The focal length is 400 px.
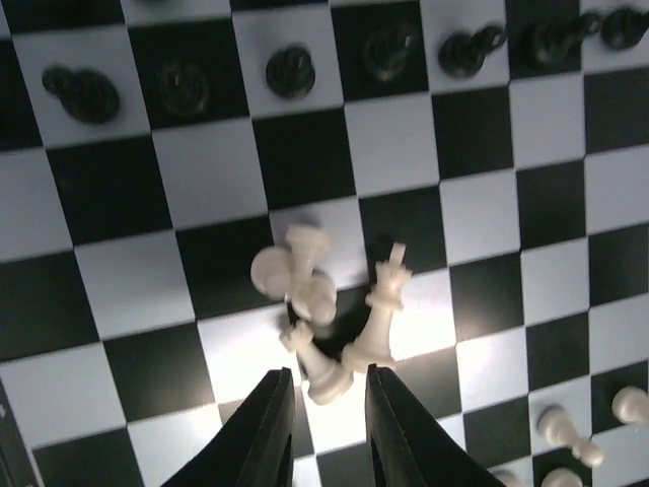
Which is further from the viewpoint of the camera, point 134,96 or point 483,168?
point 483,168

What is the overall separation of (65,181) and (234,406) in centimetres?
9.5

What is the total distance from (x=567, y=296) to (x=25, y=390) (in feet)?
0.678

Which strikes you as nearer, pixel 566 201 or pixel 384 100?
pixel 384 100

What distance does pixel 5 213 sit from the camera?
121mm

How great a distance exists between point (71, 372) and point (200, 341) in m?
0.043

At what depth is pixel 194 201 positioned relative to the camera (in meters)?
0.131

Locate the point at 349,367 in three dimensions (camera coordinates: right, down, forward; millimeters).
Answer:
(7, 42, 137)

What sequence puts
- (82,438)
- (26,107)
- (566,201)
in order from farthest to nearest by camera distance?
(566,201) > (82,438) > (26,107)

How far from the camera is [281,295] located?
13.4 centimetres

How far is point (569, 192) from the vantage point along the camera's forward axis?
15.8 cm

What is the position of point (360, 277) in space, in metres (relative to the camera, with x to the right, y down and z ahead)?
(0.012, 0.011, 0.146)

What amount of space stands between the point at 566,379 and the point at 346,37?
0.550 ft

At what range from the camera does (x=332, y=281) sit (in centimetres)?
14.3

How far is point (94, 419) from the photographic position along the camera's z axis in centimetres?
13.7

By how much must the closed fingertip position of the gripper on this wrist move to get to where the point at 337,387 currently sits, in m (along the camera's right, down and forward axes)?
(0.002, 0.013, 0.041)

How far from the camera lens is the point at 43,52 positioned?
116mm

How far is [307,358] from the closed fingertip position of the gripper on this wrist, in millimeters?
43

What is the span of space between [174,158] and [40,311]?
67 mm

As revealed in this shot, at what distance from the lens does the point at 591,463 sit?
15.5cm

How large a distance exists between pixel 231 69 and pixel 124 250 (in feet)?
0.223

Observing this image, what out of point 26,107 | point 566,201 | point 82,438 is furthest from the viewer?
point 566,201

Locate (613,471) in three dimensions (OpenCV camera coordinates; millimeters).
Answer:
(137, 108, 189)

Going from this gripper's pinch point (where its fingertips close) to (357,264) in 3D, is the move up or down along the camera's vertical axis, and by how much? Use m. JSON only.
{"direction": "up", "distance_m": 0.028}

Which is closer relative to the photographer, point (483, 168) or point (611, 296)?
point (483, 168)

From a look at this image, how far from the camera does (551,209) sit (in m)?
0.158

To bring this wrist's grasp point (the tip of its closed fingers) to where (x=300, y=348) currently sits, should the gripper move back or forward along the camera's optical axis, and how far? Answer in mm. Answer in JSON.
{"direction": "forward", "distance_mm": 41}
